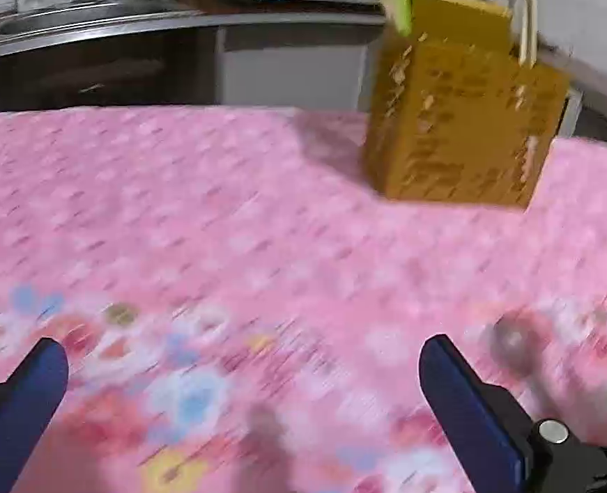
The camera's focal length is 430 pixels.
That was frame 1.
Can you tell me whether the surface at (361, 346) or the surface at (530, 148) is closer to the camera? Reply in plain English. The surface at (361, 346), by the look of it.
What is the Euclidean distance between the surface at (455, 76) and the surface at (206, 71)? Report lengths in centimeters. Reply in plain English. That's roughly 87.8 cm.
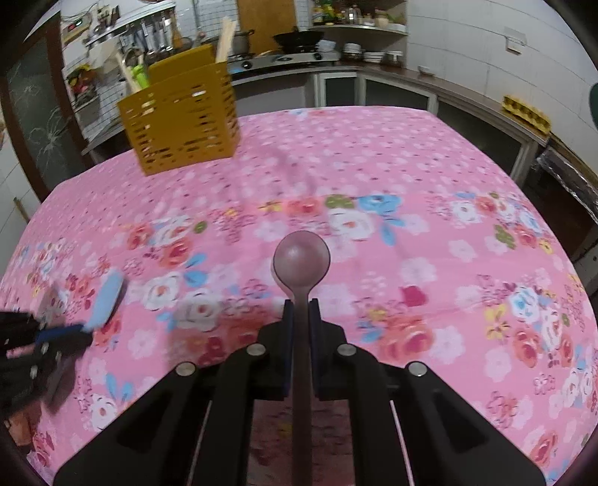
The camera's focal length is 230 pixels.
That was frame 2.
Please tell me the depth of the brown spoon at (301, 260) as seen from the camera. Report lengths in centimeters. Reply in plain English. Maybe 14.0 cm.
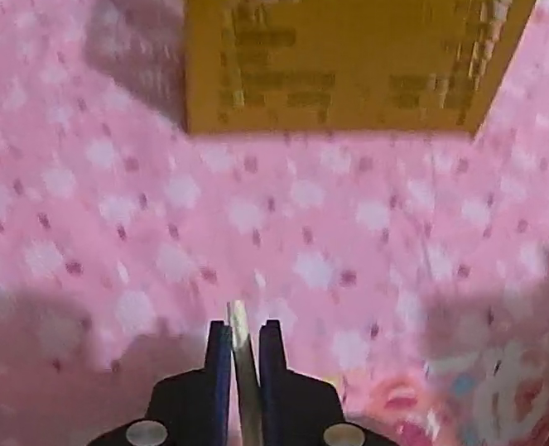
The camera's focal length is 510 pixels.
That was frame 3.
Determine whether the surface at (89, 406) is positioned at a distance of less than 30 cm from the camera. Yep
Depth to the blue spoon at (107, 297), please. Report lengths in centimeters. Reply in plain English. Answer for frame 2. The camera is 13.7 cm from the blue spoon at (107, 297).
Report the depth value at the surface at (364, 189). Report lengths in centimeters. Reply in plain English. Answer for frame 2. About 20.9 cm from the camera.
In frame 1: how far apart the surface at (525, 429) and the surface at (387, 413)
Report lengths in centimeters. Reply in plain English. I'd say 12.5 cm.
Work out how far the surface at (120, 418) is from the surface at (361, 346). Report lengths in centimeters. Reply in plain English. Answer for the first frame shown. Estimated: 12.5 cm.
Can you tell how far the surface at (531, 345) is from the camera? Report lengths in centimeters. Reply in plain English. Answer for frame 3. 18.5 cm, roughly.
